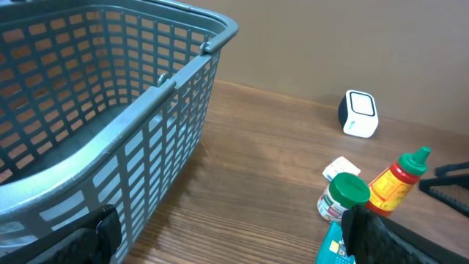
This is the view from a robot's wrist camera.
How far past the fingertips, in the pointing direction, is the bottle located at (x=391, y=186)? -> Around 272 mm forward.
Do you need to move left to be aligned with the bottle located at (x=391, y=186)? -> Nope
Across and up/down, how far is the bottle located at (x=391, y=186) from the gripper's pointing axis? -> Shift 285 mm right and 205 mm down.
